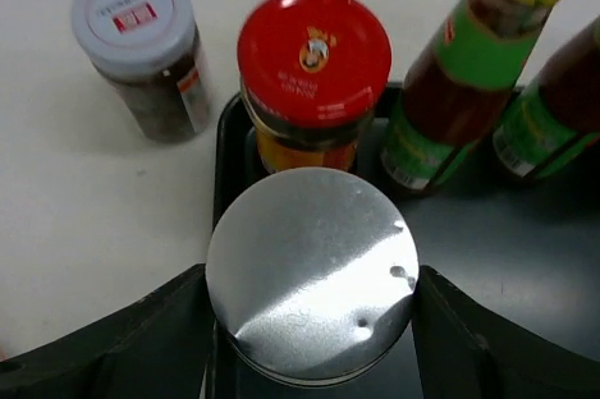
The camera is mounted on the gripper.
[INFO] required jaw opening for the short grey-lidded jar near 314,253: 5 centimeters.
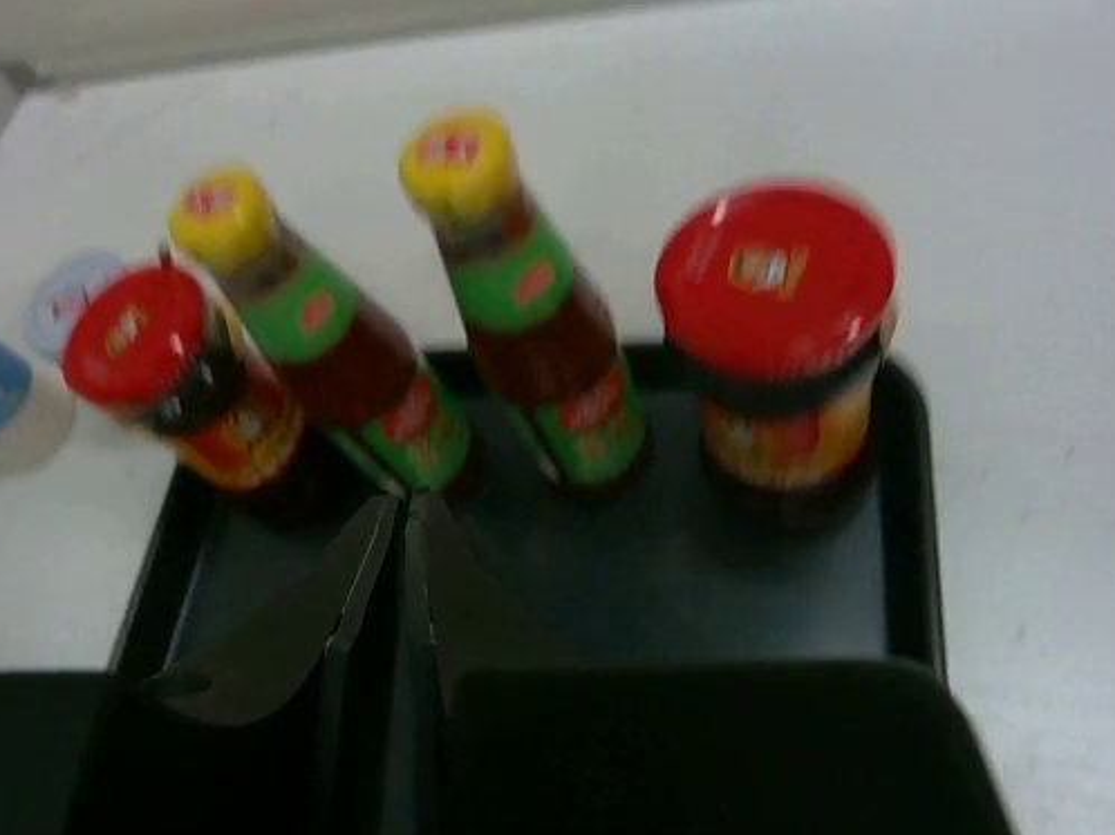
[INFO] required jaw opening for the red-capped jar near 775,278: 6 centimeters.
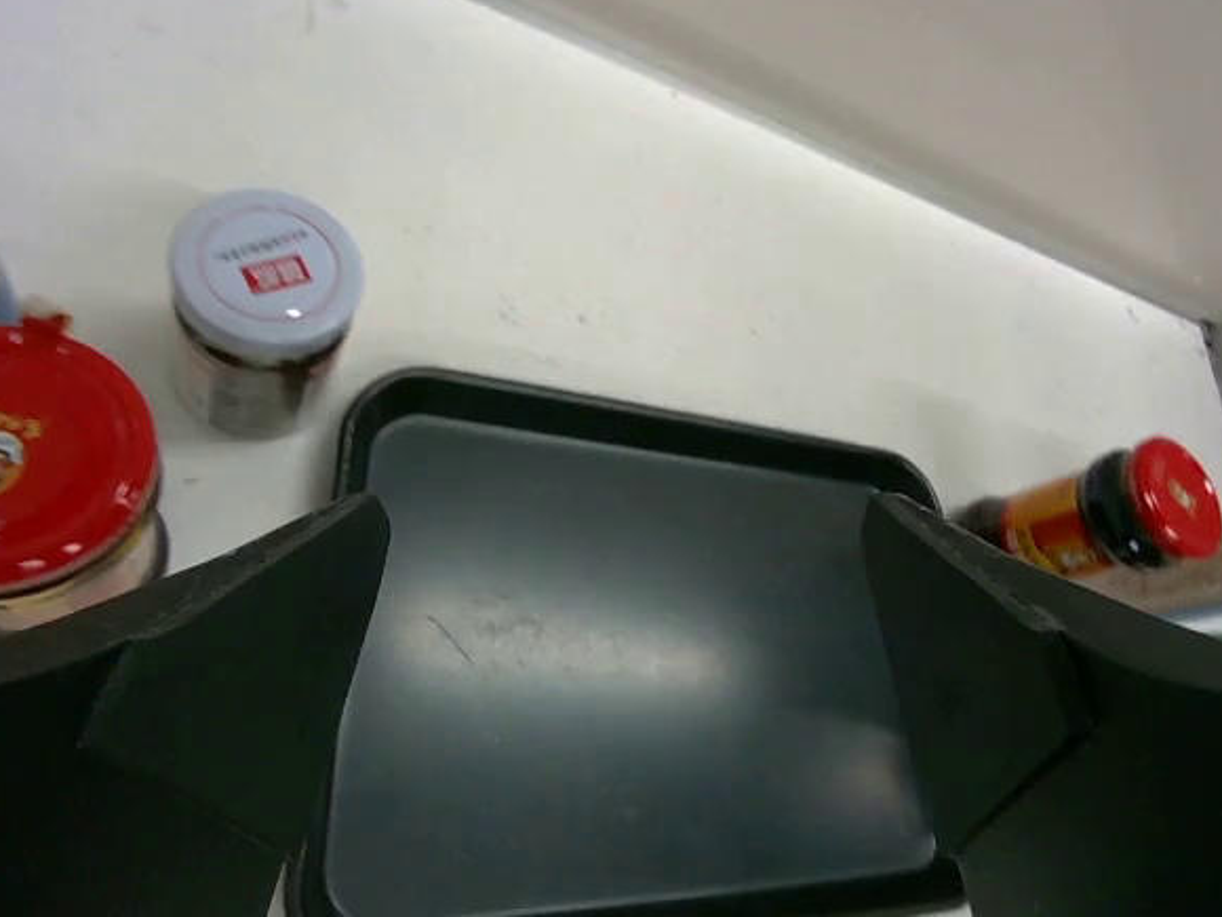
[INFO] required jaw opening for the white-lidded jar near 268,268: 6 centimeters.
